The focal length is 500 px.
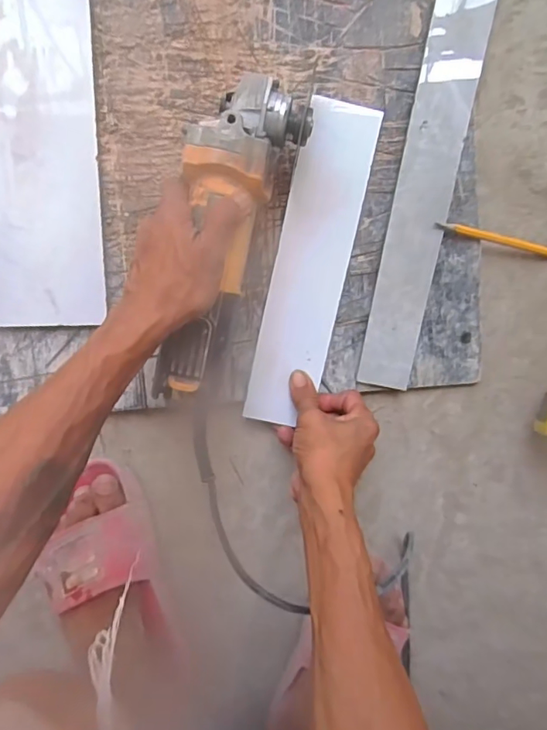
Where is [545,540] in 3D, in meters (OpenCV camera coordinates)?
(0.293, 0.190, 0.528)

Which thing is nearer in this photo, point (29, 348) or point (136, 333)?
point (136, 333)

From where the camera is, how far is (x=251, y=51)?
445 millimetres

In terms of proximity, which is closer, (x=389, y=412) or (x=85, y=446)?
(x=85, y=446)

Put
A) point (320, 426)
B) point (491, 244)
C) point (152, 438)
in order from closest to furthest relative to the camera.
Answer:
point (320, 426)
point (491, 244)
point (152, 438)

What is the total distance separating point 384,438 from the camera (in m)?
0.501

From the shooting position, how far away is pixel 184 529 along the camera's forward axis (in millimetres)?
503

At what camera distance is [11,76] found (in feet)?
1.433

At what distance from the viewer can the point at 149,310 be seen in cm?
35.0

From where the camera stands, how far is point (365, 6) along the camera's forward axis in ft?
1.426

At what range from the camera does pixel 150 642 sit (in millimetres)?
476

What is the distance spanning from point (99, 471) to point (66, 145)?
30.3cm

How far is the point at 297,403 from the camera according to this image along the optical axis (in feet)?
1.501

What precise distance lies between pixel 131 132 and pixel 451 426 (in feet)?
1.354

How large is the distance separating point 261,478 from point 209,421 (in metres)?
0.080

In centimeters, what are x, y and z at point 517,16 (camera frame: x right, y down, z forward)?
(22.5, -31.9, 44.4)

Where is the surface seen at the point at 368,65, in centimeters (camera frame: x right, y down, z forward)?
(8.6, -27.0, 44.1)

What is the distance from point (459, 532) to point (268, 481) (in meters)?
0.207

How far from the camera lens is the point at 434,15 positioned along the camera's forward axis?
1.397 feet

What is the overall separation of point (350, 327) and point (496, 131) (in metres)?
0.229

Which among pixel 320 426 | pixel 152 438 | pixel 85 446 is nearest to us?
pixel 85 446

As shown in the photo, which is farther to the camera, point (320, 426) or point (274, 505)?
point (274, 505)

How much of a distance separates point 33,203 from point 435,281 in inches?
14.74
